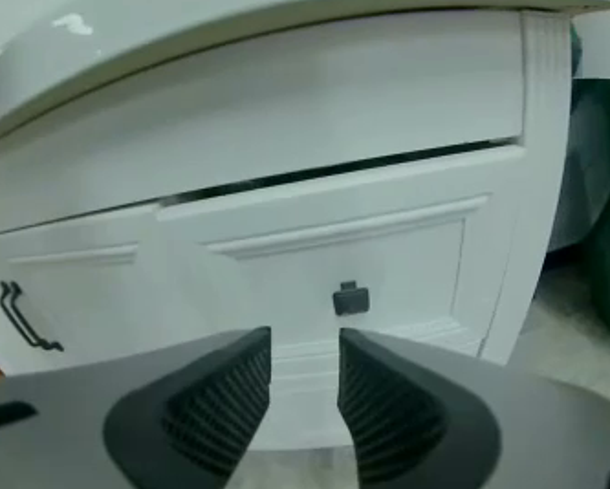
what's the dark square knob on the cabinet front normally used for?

It's gripped to pull the cabinet front open or push it shut.

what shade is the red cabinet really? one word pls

White

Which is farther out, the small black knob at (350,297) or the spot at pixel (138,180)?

The small black knob at (350,297).

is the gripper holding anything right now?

No, there's nothing between the fingers.

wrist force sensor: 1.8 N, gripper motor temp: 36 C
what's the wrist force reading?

The wrist force sensor reads 1.8 N.

